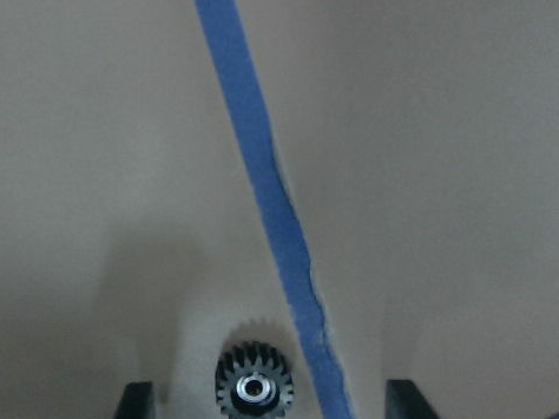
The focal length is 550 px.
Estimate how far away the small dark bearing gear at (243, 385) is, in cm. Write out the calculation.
True size ≈ 2.2 cm
Endpoints: (216, 385), (293, 385)
Apparent size = 293 - 216 = 77 px
Depth = focal length * true size / apparent size = 550 * 2.2 / 77 = 15.7 cm
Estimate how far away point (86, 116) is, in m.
0.14
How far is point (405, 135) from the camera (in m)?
0.15
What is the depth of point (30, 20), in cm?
13.9
